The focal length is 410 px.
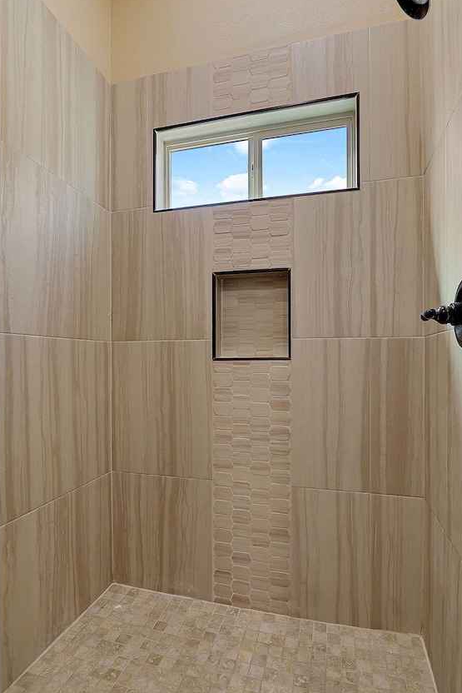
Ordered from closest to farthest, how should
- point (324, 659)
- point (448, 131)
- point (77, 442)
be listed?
point (448, 131)
point (324, 659)
point (77, 442)

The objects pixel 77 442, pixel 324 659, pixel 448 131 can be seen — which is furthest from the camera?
pixel 77 442

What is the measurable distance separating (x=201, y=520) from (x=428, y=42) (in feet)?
6.31

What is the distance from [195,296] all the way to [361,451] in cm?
89

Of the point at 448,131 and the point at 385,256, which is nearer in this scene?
the point at 448,131

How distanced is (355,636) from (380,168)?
1707 mm

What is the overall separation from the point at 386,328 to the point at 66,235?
4.10 ft

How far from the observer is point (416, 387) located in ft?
4.86

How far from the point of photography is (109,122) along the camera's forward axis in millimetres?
1842

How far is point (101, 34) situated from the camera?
1833mm

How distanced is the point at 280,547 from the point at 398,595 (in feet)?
1.48

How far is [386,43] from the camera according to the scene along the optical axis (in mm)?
1522

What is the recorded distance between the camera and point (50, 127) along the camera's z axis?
1.48m

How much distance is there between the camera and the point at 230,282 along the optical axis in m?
1.74

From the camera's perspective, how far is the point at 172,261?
5.72 ft

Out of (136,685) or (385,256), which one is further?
(385,256)

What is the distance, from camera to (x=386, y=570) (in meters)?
1.49

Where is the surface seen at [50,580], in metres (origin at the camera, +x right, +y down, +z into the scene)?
(-0.63, 0.82, 1.43)

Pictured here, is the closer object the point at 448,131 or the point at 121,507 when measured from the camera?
the point at 448,131

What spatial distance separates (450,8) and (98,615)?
229 centimetres

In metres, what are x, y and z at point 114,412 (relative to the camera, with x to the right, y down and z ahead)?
(-0.52, 0.30, 1.82)

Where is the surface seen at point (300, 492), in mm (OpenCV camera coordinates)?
(268, 568, 1582)

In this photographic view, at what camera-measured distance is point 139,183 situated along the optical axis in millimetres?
1806
